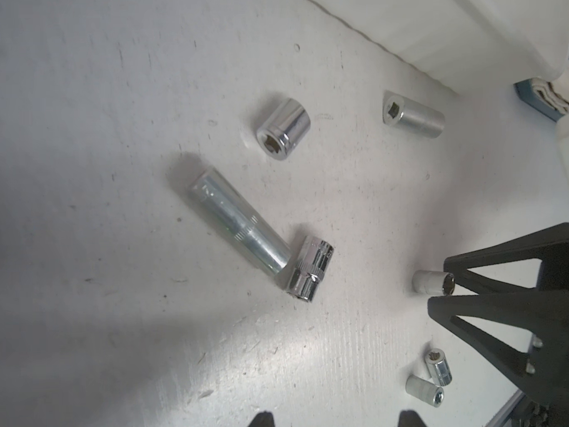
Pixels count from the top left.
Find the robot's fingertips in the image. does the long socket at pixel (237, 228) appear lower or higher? Higher.
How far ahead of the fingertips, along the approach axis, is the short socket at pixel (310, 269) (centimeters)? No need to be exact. About 6 centimeters.
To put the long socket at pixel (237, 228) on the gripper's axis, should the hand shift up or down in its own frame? Up.
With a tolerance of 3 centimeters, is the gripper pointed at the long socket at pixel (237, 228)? No.
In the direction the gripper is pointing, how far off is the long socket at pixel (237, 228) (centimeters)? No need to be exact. About 4 centimeters.
